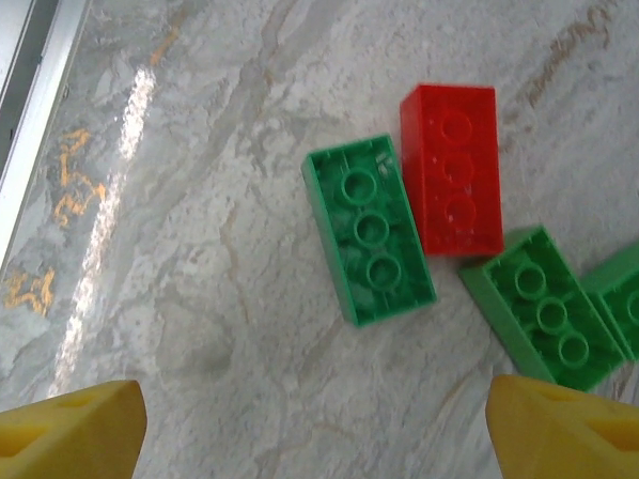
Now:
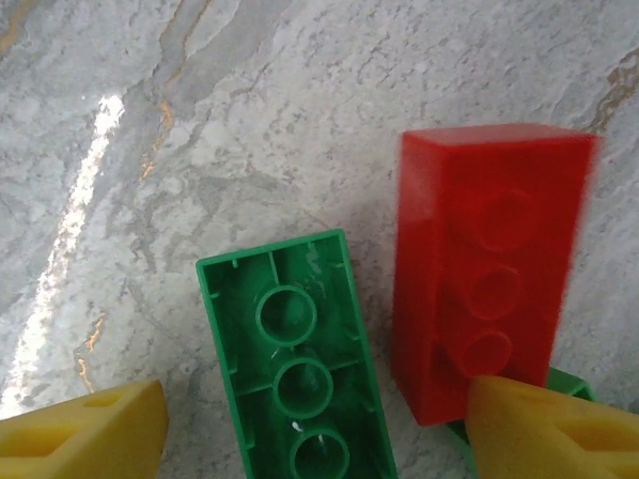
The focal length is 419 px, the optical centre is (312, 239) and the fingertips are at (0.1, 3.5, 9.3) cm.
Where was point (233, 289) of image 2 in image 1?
[323, 177]
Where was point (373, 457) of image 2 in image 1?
[414, 274]
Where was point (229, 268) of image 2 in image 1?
[323, 162]
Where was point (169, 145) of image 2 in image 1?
[271, 98]
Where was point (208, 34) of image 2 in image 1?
[291, 29]
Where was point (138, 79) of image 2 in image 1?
[249, 58]
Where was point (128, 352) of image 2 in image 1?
[252, 228]
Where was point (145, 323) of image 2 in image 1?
[262, 210]
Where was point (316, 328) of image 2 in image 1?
[377, 193]
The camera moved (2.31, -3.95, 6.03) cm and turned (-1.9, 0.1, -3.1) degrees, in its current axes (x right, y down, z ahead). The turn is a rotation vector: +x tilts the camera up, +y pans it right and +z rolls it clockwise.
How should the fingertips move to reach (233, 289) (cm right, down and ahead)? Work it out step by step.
Match in image 1: (323, 177)
Lens distortion: small
With the camera's turn undone = (323, 177) rotated by (1.9, -0.1, 3.1) degrees = (326, 163)
Disparity in y = 163 - 289 = -126 px
Pixels from centre = 163 - 239 = -76 px
Depth = (focal length · move down - pixels from centre · move ahead) / disparity = (419 · (-3.95) - (-76) · 6.03) / (-126) = (-1655.05 - (-458.28)) / (-126) = -1196.77 / (-126) = 9.5 cm
Right of the camera = (x - centre x) · depth / focal length = (233 - 312) · 9.5 / 419 = -1.8 cm
Down from the camera = (y - centre y) · depth / focal length = (289 - 239) · 9.5 / 419 = 1.1 cm
From the fingertips = (right, down, depth) - fingertips = (-1.8, 1.1, 9.5) - (0.1, 3.5, 9.3) = (-1.9, -2.4, 0.2) cm
Is that point where the fingertips would close? no
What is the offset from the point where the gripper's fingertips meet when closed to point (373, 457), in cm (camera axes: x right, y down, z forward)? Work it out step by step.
Match in image 1: (414, 274)
Lens distortion: small
With the camera's turn undone = (414, 274) rotated by (1.9, -0.1, 3.1) degrees = (411, 265)
Disparity in y = 265 - 457 = -192 px
Pixels from centre = 265 - 239 = 26 px
Depth = (focal length · move down - pixels from centre · move ahead) / disparity = (419 · (-3.95) - 26 · 6.03) / (-192) = (-1655.05 - 156.78) / (-192) = -1811.83 / (-192) = 9.4 cm
Right of the camera = (x - centre x) · depth / focal length = (373 - 312) · 9.4 / 419 = 1.4 cm
Down from the camera = (y - centre y) · depth / focal length = (457 - 239) · 9.4 / 419 = 4.9 cm
From the fingertips = (right, down, depth) - fingertips = (1.4, 4.9, 9.4) - (0.1, 3.5, 9.3) = (1.3, 1.4, 0.1) cm
Is that point where the fingertips would close? maybe
